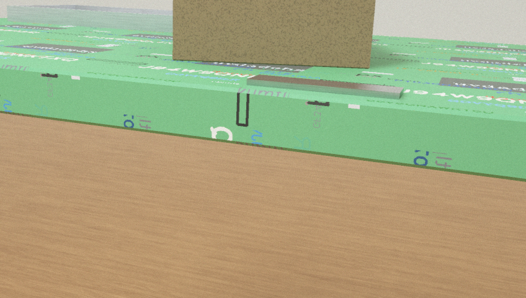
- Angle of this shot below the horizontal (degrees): 15
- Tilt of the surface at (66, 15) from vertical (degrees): 0
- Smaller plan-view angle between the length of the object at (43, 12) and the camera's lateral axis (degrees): 17
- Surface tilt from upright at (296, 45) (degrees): 0
